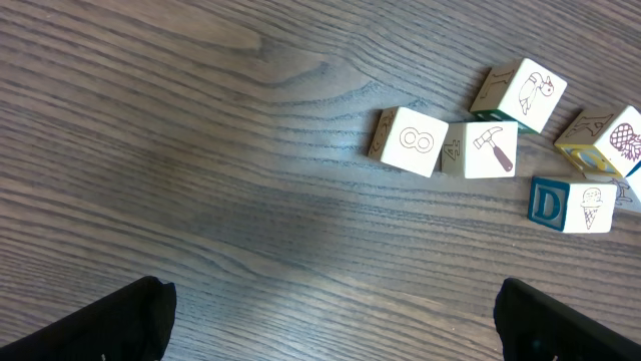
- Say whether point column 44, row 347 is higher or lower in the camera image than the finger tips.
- Lower.
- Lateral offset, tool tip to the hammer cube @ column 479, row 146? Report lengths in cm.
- 8.5 centimeters to the right.
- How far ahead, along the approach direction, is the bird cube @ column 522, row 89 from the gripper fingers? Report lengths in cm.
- About 10.5 centimeters.
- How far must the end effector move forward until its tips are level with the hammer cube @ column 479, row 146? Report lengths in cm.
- About 9.3 centimeters.
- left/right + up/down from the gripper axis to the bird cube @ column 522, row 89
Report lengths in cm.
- 10.7 centimeters to the right / 4.0 centimeters up.
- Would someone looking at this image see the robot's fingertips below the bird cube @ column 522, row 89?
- Yes.
